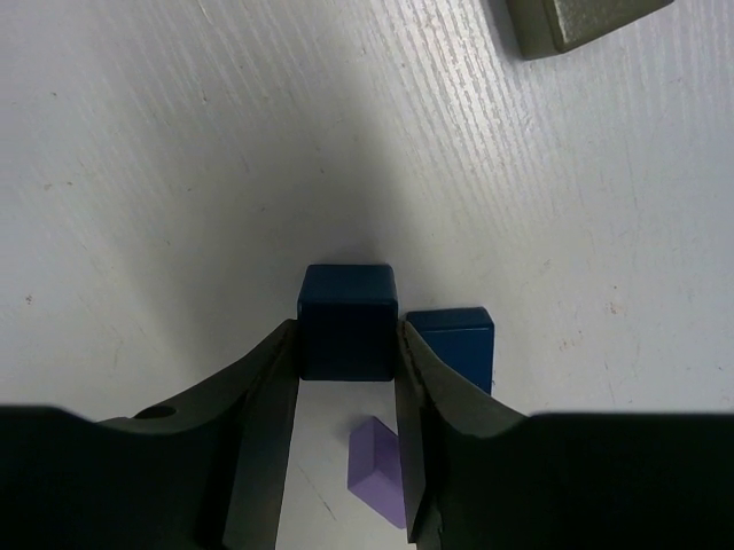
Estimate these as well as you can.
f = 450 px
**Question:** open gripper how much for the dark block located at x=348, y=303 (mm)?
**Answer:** It's about 29mm across.

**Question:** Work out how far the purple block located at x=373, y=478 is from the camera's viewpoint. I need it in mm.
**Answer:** I'd say 160mm.

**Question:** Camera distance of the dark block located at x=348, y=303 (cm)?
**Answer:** About 13.5cm.

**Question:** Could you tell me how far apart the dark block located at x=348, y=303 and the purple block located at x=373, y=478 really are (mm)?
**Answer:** Estimated: 69mm.

